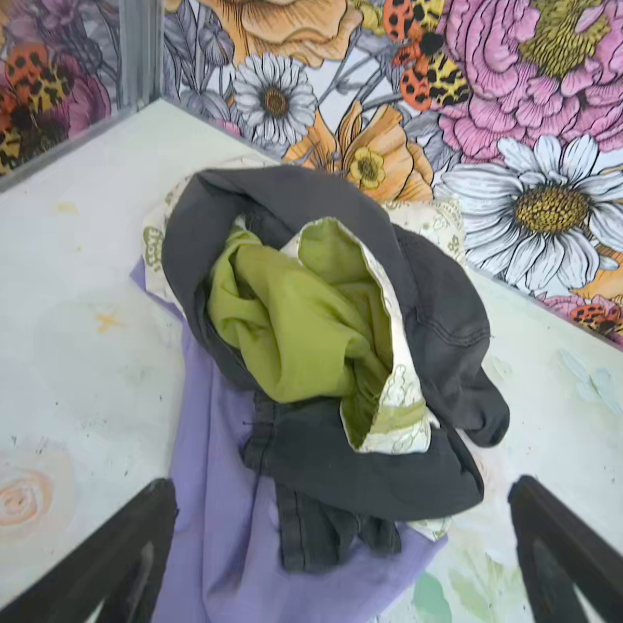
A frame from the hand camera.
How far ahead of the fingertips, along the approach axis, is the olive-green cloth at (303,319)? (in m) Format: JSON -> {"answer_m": 0.134}
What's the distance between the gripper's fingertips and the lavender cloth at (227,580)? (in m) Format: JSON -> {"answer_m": 0.178}
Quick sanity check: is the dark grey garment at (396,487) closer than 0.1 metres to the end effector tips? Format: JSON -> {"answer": false}
